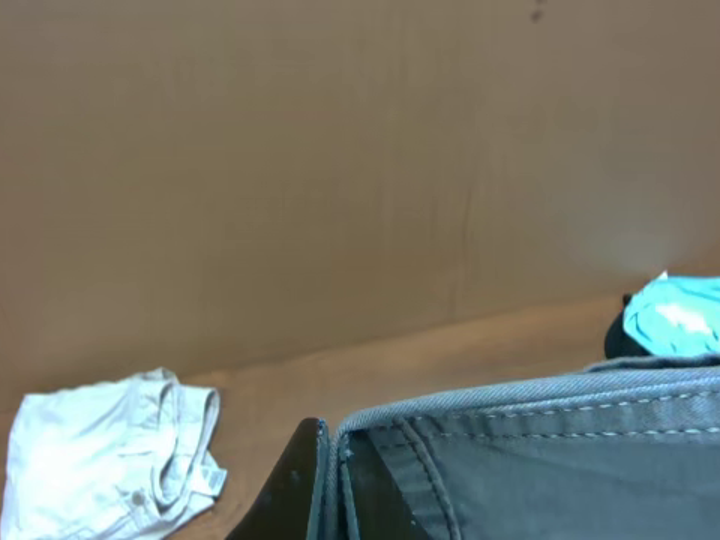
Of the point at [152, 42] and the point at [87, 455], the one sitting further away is the point at [87, 455].
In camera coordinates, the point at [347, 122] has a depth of 61.4 centimeters.
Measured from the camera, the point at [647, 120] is 74.8 centimeters away.
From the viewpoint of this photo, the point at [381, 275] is 80.9 centimeters away.
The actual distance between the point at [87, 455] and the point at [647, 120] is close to 94.9 centimeters.
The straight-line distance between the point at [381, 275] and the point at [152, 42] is 47.2 centimeters.
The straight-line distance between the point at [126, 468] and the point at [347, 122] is 55.5 centimeters.
